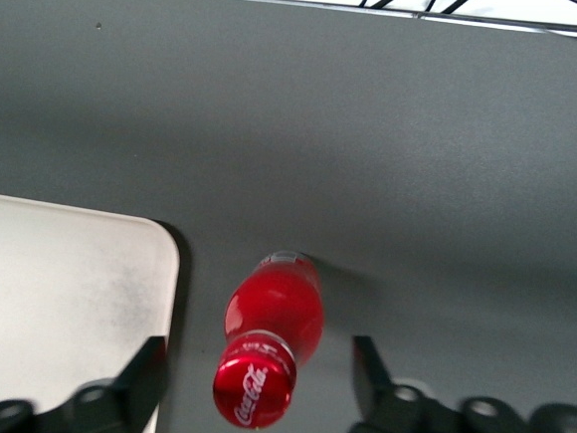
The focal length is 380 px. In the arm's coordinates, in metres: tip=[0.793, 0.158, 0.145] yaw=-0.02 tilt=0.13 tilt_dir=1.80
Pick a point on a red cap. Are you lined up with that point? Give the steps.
Red cap: pixel (255, 388)
Where the gripper would land: (255, 349)
Gap right in the picture ≈ 0.004 m
Gap up in the picture ≈ 0.003 m
Picture right, in the arm's axes = (cos(yaw), sin(yaw)) = (cos(-0.02), sin(-0.02)) = (1.000, -0.020)
Picture up, in the arm's axes = (-sin(yaw), cos(yaw)) = (0.020, 1.000)
Move = gap right × picture right + gap up × picture up = 0.004 × (1.000, -0.020) + 0.003 × (0.020, 1.000) = (0.004, 0.003) m
Target = tip + move = (0.793, 0.158) + (0.004, 0.003) = (0.797, 0.161) m
Length of the move = √(0.004² + 0.003²) = 0.005 m
Lined up (within 0.02 m)? 0.005 < 0.02, so yes
